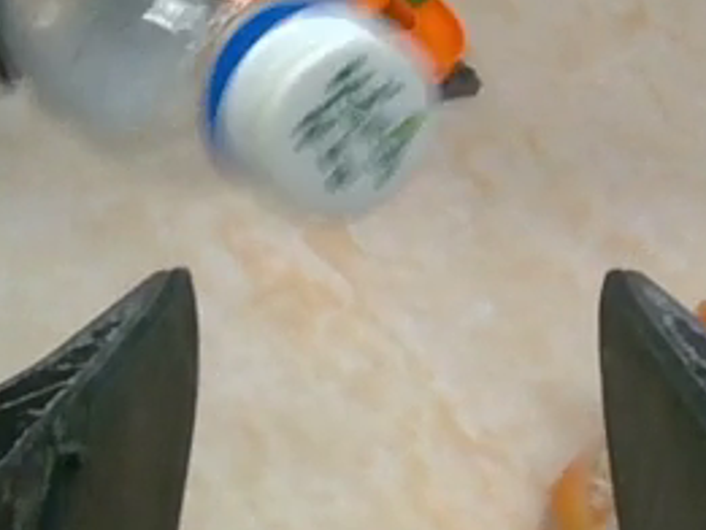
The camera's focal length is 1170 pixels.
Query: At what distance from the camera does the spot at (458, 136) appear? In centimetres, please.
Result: Around 64.2 centimetres.
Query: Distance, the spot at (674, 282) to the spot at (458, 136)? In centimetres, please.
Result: Around 14.2 centimetres.
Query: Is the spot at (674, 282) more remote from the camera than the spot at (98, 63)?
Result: Yep.
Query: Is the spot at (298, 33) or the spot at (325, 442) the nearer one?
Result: The spot at (298, 33).
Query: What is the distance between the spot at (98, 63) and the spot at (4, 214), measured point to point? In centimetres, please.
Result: Around 32.0 centimetres.
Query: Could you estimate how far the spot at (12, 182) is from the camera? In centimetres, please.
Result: Around 50.8 centimetres.
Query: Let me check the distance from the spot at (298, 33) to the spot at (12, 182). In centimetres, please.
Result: Around 37.6 centimetres.
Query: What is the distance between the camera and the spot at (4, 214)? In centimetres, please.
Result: Around 49.6 centimetres.
